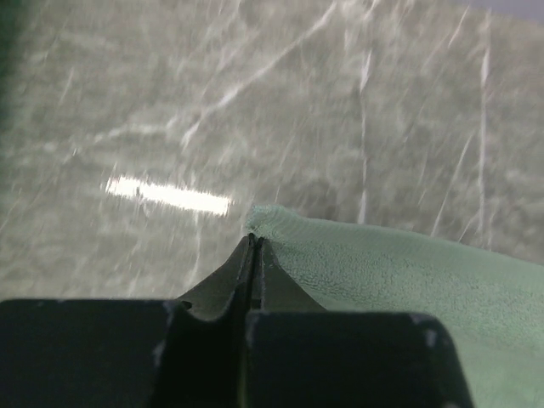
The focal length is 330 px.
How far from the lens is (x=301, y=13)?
0.26 m

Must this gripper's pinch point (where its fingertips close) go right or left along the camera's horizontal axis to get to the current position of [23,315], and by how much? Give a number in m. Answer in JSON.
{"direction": "left", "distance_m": 0.019}

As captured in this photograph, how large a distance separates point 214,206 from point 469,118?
21.5 centimetres

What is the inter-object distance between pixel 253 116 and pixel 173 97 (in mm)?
61

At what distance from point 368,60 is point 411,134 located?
0.07 metres

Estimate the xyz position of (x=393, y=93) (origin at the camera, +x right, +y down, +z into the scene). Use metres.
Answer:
(0.097, -0.089, 0.260)

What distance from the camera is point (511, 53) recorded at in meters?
0.27

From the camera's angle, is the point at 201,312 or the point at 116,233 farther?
the point at 116,233

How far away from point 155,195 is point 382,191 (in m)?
0.17

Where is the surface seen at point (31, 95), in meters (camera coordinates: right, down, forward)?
(-0.175, -0.081, 0.240)

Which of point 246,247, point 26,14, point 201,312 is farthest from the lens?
point 26,14

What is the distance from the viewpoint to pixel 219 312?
7.0cm

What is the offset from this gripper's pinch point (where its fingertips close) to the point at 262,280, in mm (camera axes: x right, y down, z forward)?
(3, 4, -54)

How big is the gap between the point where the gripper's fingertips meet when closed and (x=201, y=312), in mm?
80

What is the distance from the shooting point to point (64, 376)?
1.17 inches

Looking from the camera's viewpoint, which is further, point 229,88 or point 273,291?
point 229,88

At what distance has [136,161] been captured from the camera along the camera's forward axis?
9.64 inches

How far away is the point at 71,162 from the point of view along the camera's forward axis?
9.51 inches

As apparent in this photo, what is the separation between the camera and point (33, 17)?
0.24 metres

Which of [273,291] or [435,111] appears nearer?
[273,291]

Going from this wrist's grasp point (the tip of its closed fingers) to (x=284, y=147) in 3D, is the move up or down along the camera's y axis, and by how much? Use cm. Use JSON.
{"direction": "up", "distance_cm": 6.2}

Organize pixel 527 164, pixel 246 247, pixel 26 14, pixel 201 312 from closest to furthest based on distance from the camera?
pixel 201 312 < pixel 246 247 < pixel 26 14 < pixel 527 164

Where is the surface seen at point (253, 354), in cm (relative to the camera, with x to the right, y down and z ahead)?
(-0.2, 1.4, 3.2)

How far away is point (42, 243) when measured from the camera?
0.24m

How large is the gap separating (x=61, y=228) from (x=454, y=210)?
11.80 inches

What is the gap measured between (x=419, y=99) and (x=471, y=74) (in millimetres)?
49

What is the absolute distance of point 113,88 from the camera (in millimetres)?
244
